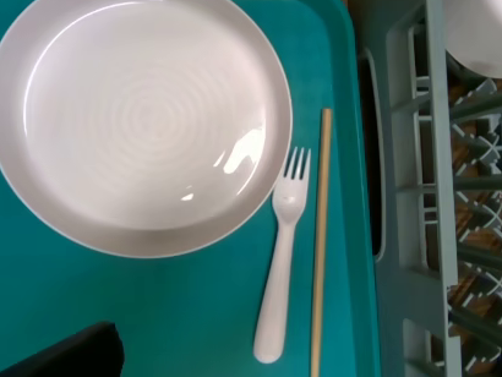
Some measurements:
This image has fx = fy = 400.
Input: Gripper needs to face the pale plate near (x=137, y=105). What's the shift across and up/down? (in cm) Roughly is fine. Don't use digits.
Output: left twelve centimetres / up one centimetre
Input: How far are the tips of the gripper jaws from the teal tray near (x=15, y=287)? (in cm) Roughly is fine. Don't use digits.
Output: twenty-six centimetres
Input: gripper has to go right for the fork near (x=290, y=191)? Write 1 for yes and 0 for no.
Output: 0
